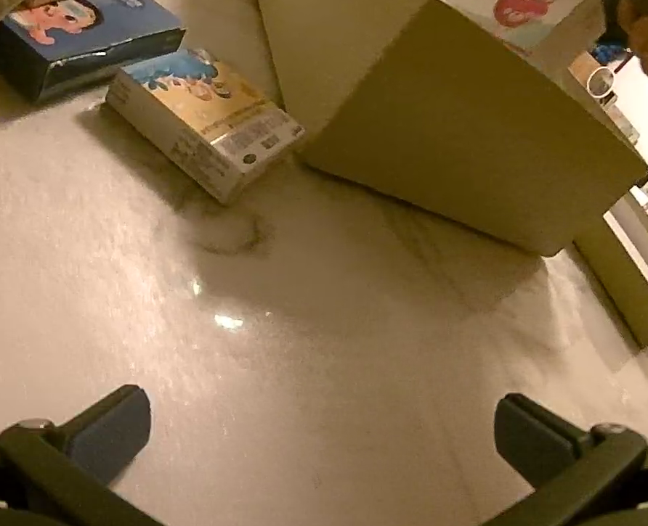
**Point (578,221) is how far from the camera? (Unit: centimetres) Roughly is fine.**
~37 cm.

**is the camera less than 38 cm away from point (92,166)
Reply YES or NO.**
YES.

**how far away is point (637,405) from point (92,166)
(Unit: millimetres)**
~403 mm.

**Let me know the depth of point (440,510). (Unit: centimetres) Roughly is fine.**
~19 cm.

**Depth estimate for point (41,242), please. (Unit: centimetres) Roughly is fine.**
~17 cm.

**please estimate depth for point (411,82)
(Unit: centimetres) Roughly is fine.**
~25 cm.

